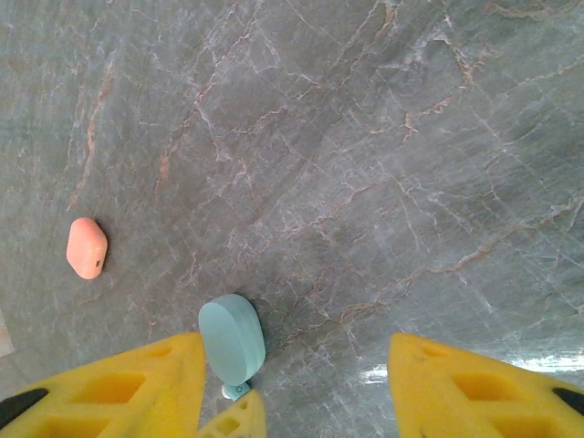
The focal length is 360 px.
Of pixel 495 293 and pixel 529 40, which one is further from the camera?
pixel 495 293

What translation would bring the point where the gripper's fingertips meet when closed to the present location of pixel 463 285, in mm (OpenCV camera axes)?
(79, -3, 74)

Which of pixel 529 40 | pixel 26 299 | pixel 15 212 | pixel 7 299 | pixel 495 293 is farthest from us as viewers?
pixel 7 299

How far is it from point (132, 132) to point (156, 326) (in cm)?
17.3

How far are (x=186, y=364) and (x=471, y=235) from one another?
13.5 centimetres

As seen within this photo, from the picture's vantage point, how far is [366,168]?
0.607 ft

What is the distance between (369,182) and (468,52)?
72mm

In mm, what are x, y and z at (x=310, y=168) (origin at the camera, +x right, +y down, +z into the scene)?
(9, -27, 204)

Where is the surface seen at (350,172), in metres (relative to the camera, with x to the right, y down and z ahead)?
(0.029, -0.023, 0.190)

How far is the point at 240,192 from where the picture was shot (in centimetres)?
23.8

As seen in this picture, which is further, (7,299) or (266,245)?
(7,299)

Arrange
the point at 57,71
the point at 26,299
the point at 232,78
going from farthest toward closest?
the point at 26,299 > the point at 57,71 > the point at 232,78

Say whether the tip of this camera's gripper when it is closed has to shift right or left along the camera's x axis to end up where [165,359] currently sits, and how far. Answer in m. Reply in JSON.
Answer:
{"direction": "left", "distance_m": 0.028}

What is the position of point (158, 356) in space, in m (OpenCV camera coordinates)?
(-0.030, 0.031, 0.078)

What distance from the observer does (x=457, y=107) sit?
156 millimetres

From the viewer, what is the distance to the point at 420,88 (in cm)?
16.3

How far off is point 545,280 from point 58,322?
20.84 inches

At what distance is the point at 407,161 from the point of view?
0.17 meters

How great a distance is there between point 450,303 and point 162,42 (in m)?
0.25

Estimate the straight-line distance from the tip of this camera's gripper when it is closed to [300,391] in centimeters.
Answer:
16.7

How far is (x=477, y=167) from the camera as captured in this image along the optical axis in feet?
0.51

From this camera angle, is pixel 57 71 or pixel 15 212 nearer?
pixel 57 71

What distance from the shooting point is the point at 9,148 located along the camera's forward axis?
17.84 inches

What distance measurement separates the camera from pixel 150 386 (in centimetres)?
6.5

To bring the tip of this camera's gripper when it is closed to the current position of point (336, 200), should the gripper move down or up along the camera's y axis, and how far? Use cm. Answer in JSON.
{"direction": "up", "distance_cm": 4.4}

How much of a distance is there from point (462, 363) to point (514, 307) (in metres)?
0.10

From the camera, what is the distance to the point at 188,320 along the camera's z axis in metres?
0.30
